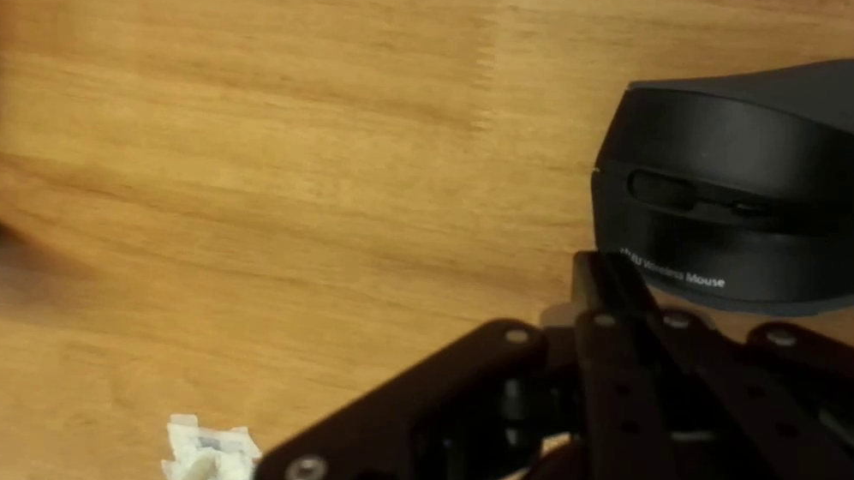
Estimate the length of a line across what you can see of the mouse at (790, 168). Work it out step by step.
Real span ≈ 6.5 cm
Edges: (779, 68), (807, 314)
Span in pixels = √((807 - 779)² + (314 - 68)²) = 248 px
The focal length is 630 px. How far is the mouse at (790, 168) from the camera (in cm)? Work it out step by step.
Distance = focal length · real span / span in pixels = 630 · 6.5 / 248 = 16.5 cm
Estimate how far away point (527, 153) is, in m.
0.199
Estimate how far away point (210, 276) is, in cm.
23.7
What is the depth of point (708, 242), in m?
0.162
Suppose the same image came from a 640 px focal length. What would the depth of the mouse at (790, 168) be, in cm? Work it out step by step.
Distance = focal length · real span / span in pixels = 640 · 6.5 / 248 = 16.8 cm
